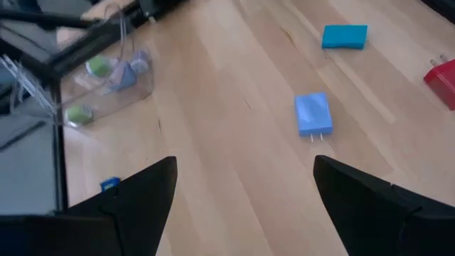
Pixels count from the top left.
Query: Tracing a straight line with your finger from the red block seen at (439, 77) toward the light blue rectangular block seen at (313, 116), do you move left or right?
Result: left
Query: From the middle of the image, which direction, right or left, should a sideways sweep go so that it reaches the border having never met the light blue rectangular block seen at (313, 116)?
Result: left
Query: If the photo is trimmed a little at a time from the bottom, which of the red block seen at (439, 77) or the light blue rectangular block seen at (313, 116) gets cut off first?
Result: the light blue rectangular block
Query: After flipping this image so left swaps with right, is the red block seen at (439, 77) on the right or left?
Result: left
